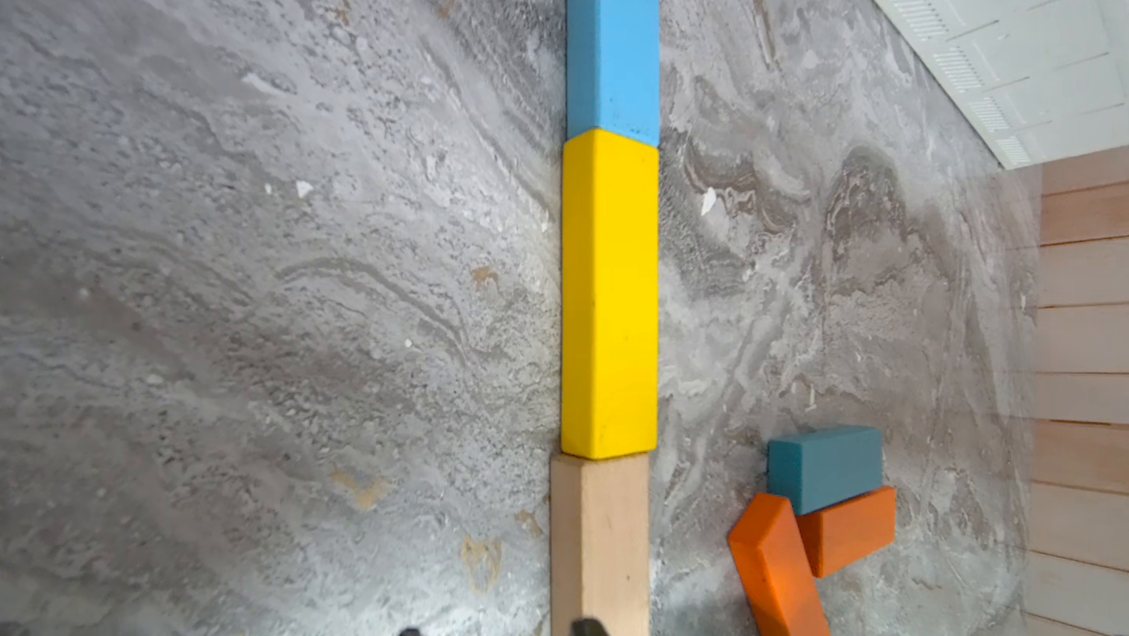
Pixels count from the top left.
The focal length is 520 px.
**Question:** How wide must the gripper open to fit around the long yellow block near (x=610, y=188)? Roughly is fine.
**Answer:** Roughly 0.03m.

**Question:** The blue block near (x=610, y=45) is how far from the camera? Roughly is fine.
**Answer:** Roughly 0.15m.

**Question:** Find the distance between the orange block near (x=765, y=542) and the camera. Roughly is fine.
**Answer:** Roughly 0.21m.

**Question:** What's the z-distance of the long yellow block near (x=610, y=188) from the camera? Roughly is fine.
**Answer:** Roughly 0.15m.

